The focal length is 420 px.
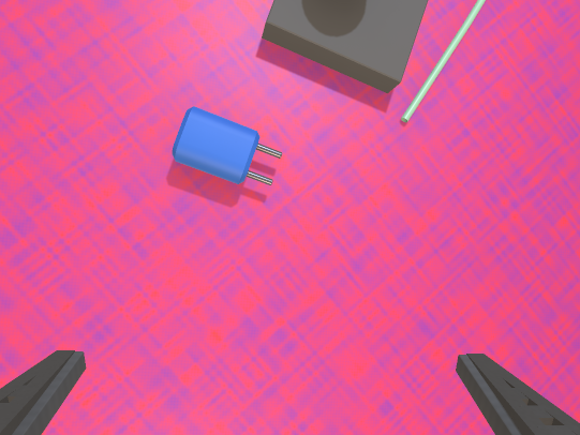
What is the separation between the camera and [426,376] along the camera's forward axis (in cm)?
30.3

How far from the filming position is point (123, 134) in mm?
273

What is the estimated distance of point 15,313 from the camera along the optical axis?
0.254m

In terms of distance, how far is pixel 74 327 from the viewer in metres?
0.260

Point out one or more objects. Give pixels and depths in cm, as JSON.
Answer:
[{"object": "plug", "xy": [219, 147], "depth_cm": 25.9}, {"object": "box", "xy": [354, 26], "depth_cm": 28.4}]

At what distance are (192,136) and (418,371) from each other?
0.224m

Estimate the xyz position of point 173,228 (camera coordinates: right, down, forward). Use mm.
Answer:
(-76, 7, 276)

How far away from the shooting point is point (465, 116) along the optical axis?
1.057 ft

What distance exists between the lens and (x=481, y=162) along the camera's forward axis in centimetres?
32.2

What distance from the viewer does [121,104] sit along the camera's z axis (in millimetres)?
274

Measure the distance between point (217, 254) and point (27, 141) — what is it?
0.445 ft

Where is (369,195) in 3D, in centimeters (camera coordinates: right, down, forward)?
(5.7, -1.6, 30.3)

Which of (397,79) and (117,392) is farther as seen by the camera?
(397,79)

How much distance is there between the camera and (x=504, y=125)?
1.076 feet

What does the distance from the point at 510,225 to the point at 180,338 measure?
0.255 metres

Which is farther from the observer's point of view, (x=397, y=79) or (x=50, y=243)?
(x=397, y=79)

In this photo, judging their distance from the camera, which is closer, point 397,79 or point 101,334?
point 101,334

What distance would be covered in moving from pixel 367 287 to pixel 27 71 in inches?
10.30
